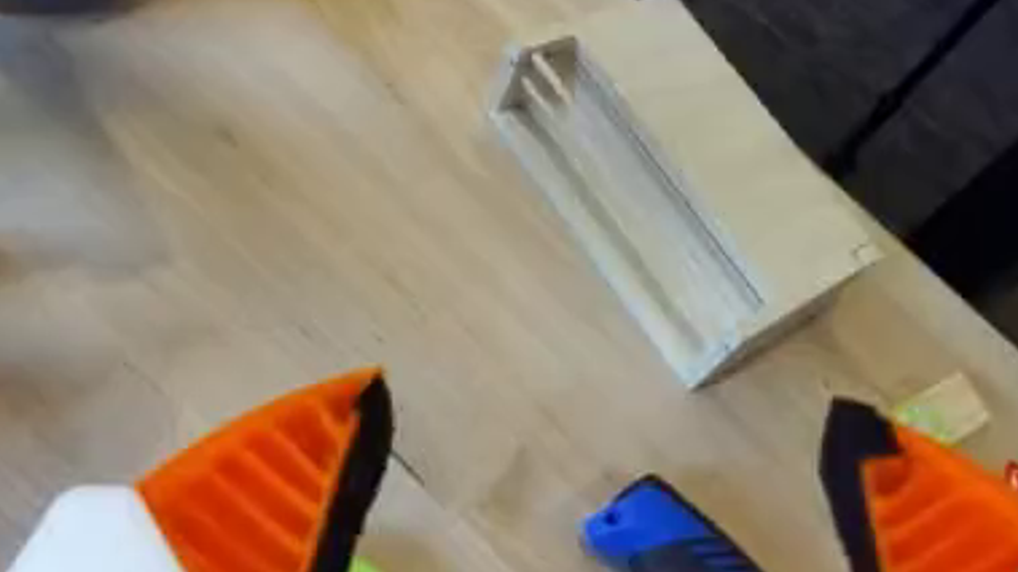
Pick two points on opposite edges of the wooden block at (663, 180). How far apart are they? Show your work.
Physical span ≈ 11.8 cm
Endpoints: (581, 243), (761, 106)
Apparent span = √((761 - 581)² + (243 - 106)²) = 226 px
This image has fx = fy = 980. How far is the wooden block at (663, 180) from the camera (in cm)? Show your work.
Distance = focal length × physical span / apparent span = 980 × 11.8 / 226 = 51.2 cm
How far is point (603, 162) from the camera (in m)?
0.498
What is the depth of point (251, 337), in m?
0.414
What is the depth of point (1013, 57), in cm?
232.5
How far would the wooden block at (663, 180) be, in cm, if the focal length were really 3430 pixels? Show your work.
Distance = focal length × physical span / apparent span = 3430 × 11.8 / 226 = 179.1 cm
